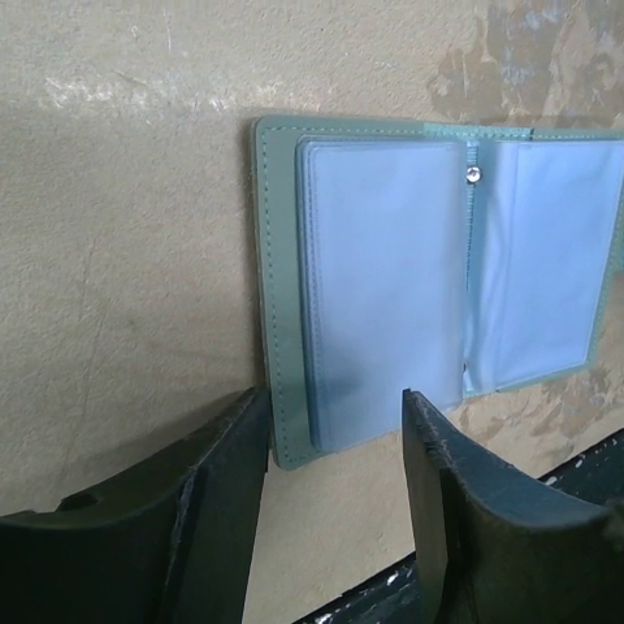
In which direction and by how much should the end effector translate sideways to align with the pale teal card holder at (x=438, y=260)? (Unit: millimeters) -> For the fingers to line up with the pale teal card holder, the hand should shift 34 millimetres right.
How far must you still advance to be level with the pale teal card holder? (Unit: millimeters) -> The remaining forward travel before the fingers are even with the pale teal card holder is 44 millimetres.
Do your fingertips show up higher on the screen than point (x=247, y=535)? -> Yes.
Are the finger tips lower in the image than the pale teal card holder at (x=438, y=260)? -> Yes.
